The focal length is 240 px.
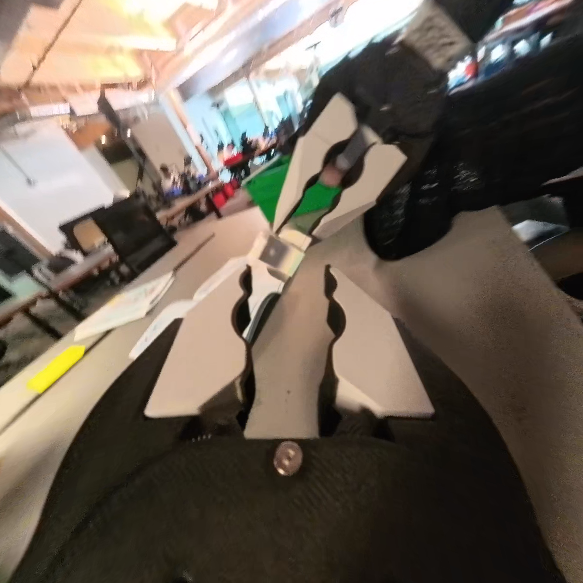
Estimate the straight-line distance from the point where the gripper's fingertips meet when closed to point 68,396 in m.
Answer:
0.371

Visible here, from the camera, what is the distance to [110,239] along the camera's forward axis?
1.785 meters

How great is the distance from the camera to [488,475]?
51mm

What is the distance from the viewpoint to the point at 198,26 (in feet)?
15.644

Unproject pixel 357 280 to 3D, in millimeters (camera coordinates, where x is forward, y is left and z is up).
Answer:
(274, -74, 12)

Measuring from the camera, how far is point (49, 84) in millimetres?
4321

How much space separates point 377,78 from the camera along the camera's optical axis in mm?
169

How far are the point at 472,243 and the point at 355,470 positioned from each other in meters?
0.274

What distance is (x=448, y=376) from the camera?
0.235 ft

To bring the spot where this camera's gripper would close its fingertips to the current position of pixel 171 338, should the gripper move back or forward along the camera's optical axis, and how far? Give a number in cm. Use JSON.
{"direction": "back", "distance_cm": 6.9}

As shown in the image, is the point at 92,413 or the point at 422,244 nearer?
the point at 92,413

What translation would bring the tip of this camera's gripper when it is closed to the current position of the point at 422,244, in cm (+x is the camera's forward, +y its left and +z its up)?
(11.6, -14.4, 3.7)

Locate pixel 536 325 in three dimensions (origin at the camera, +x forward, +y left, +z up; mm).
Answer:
(161, -161, -22)

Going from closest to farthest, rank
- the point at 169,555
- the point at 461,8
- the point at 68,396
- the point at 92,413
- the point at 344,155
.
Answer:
the point at 169,555 → the point at 92,413 → the point at 461,8 → the point at 344,155 → the point at 68,396

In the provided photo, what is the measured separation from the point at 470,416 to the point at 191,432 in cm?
7.0

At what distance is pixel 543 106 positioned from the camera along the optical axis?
222 mm

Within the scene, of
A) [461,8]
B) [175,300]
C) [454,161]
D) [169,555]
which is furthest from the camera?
[175,300]

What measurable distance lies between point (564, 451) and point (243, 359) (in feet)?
0.509

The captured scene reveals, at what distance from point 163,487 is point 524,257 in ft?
0.925

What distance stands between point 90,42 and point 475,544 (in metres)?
6.224

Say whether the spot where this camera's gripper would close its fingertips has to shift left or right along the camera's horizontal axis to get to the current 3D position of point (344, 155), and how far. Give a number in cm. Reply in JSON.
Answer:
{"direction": "right", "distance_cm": 4.4}

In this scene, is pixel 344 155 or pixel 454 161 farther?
pixel 454 161

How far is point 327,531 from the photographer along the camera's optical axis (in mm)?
41

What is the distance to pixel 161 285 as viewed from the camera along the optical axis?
20.20 inches

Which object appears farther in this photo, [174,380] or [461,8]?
[461,8]

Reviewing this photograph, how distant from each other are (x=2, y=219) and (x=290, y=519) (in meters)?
5.489

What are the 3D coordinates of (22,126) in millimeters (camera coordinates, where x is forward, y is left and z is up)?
(4450, 4886, 2997)
